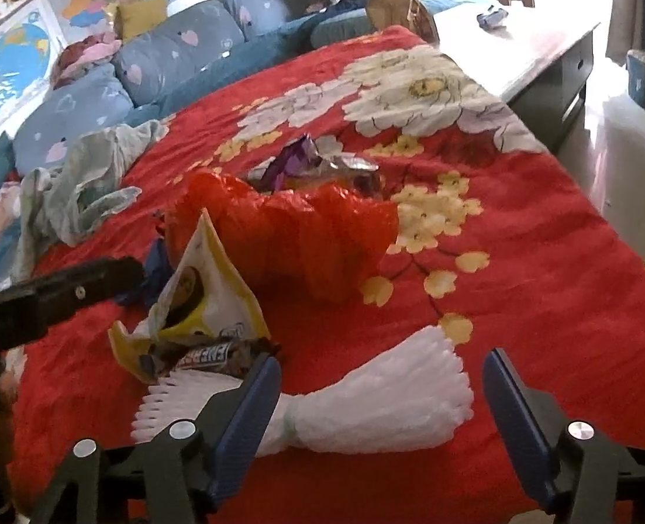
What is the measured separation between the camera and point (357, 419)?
0.360 feet

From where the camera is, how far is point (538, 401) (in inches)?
2.87

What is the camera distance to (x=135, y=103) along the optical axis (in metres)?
2.142

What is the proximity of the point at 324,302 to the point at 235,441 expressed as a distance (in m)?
0.119

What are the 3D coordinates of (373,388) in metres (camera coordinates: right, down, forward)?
(0.016, 0.041, 0.112)

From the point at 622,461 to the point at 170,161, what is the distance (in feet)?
1.769

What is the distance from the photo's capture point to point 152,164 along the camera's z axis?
49.0cm

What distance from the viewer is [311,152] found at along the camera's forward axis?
25.0 centimetres

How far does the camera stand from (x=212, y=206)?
0.193m

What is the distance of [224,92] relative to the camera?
66.8 cm

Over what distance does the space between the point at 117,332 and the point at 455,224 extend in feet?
0.697

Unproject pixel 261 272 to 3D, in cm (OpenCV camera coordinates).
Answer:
(-3.2, 0.5, 19.0)

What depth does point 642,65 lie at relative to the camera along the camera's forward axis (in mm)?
911

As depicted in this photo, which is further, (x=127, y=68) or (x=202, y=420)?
(x=127, y=68)

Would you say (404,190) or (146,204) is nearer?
(404,190)

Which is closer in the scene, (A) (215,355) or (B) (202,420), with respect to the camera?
(B) (202,420)

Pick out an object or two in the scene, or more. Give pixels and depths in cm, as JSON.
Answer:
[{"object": "crumpled red plastic bag", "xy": [295, 233], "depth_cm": 17.7}, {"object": "red flowered bedspread", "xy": [523, 274], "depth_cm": 15.5}, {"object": "grey-green crumpled garment", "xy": [84, 181], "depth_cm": 45.6}, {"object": "dark candy bar wrapper", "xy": [213, 356], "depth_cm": 17.2}, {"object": "white pleated foam sleeve", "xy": [376, 403], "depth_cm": 10.9}]

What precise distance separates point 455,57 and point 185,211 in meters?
0.897
